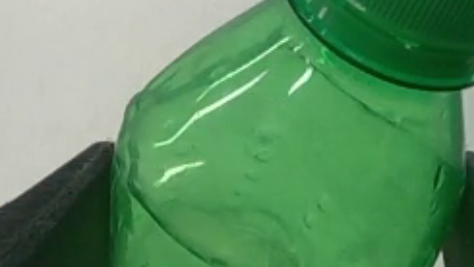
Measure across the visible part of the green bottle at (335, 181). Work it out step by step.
True span ≈ 5.4 cm
Edges: (184, 56), (433, 262)
Span in the image = √((433 - 184)² + (262 - 56)²) = 323 px
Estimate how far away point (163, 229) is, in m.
0.120
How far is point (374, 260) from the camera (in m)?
0.120
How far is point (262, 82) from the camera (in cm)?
11.7
